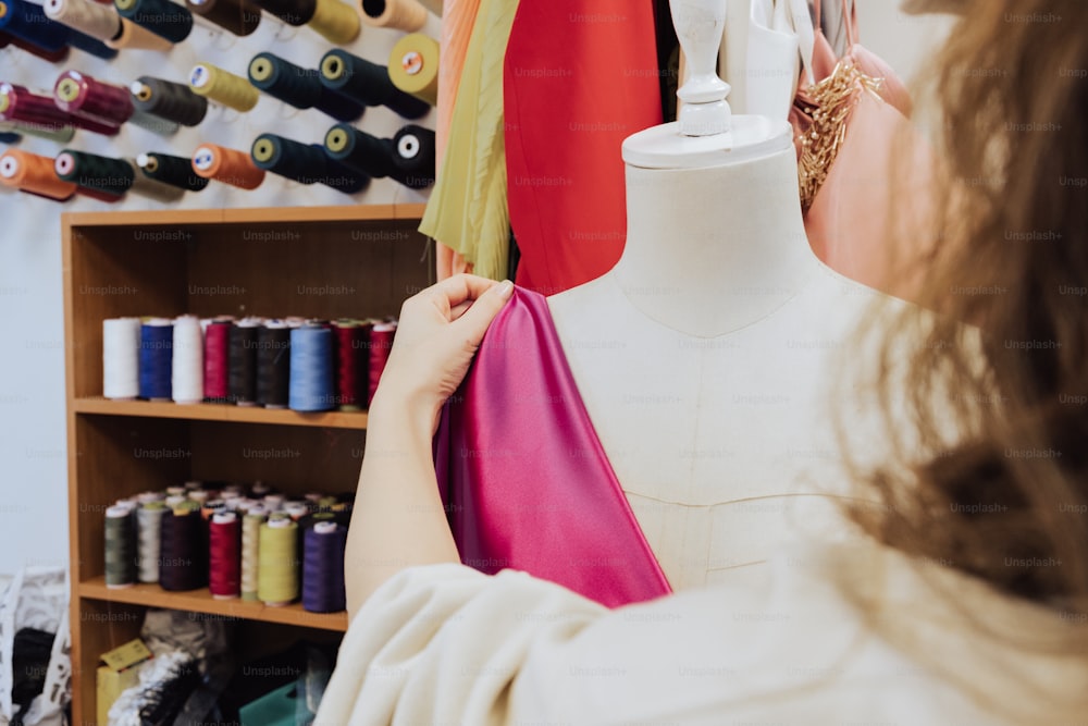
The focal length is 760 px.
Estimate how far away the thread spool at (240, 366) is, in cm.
154.5
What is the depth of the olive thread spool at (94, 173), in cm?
175.3
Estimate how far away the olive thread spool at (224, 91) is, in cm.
165.5
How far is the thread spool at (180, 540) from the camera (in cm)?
159.4
